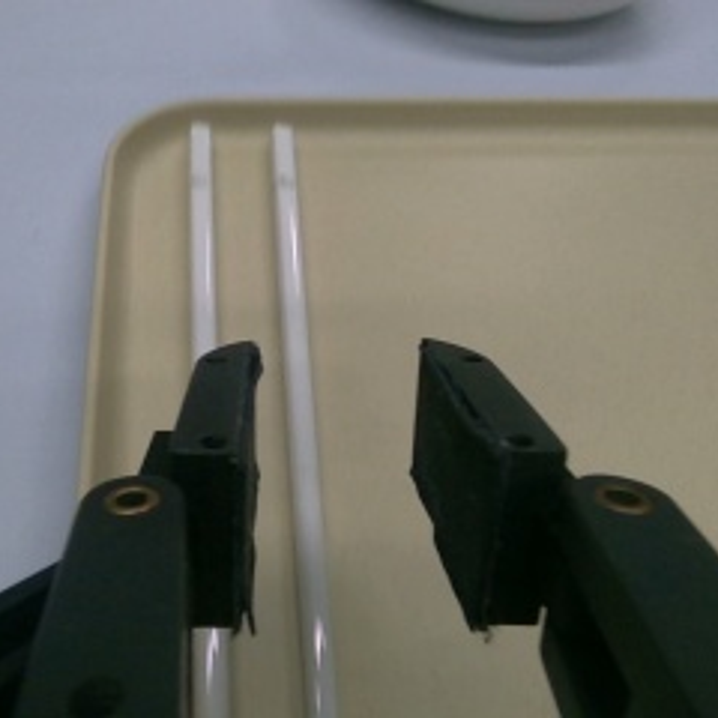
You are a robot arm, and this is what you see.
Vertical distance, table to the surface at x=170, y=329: 0.0 cm
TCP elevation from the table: 4.2 cm
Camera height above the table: 13.6 cm
